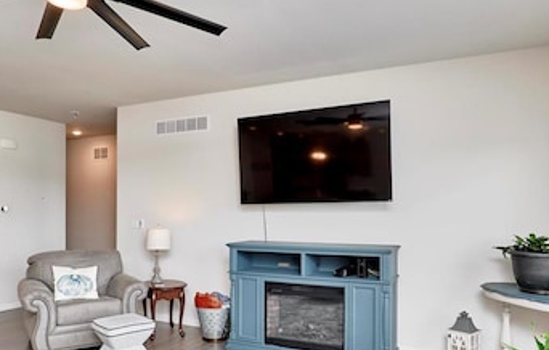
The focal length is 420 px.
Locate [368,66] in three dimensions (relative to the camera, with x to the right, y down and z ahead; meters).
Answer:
(0.85, -0.97, 3.98)

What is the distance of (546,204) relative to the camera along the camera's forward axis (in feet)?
11.2

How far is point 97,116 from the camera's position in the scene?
234 inches

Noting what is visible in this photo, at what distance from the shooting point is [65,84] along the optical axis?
4.41 meters

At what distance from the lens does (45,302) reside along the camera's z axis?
351 centimetres

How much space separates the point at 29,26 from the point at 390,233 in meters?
3.35

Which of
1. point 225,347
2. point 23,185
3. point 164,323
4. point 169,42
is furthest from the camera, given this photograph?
point 23,185

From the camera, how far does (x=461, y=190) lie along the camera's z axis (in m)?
3.69

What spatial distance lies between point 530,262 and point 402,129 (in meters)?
1.55

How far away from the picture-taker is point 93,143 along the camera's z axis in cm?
732

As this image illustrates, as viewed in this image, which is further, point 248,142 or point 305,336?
point 248,142

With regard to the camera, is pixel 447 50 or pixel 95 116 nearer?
pixel 447 50

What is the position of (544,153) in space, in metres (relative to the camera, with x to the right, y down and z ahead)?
(2.14, -0.16, 3.45)

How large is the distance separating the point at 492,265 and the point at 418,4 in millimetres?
2182

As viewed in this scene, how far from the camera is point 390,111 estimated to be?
391 cm

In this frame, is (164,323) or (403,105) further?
(164,323)

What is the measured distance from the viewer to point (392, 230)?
3904 mm

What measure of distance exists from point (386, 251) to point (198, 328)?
7.84 ft

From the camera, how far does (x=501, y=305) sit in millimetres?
3459

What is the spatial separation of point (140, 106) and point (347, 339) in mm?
3682

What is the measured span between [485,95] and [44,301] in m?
4.15

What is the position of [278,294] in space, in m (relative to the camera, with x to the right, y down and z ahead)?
(0.03, 1.12, 3.86)

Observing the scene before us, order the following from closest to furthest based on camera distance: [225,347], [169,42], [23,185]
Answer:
[169,42]
[225,347]
[23,185]
